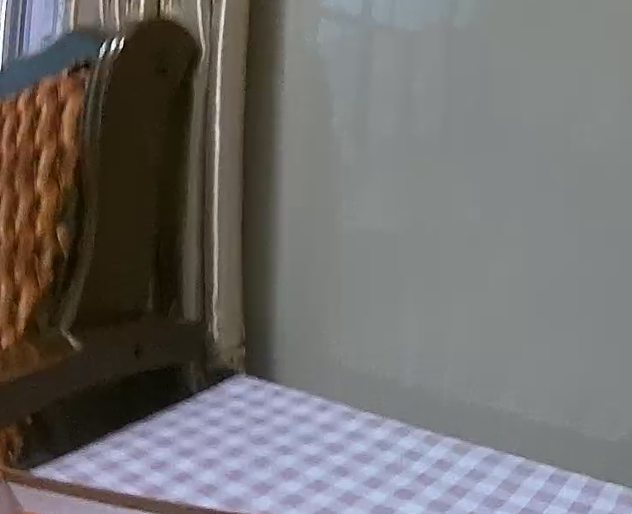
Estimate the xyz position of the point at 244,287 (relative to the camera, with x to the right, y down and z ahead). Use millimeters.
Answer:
(-84, 34, 751)

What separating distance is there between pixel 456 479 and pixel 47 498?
30.1cm

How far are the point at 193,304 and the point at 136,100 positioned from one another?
233mm

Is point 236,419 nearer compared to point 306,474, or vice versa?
point 306,474

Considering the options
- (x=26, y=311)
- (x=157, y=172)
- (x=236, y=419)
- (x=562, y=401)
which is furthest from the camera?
(x=157, y=172)

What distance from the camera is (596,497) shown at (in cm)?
42.5

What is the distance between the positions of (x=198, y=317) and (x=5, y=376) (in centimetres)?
25.7

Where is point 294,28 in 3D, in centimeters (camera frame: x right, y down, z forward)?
(-2.9, -24.9, 66.9)

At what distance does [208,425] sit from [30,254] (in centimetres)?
27.6

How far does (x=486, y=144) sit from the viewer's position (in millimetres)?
543

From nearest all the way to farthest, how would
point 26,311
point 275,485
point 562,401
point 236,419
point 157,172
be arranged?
1. point 275,485
2. point 562,401
3. point 236,419
4. point 26,311
5. point 157,172

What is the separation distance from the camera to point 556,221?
1.658 feet

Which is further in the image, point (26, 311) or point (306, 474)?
point (26, 311)

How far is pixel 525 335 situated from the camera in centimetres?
53.1

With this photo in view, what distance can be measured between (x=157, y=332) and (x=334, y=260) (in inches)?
7.59

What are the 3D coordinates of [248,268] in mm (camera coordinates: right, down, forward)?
(-78, 12, 745)

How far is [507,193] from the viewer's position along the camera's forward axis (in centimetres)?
53.3

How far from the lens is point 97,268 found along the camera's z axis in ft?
2.066

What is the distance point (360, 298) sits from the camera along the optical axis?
0.644 meters

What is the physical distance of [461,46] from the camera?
0.549 meters

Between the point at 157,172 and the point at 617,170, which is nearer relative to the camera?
the point at 617,170

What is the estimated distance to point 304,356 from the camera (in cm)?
70.2

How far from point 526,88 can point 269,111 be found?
0.961 ft
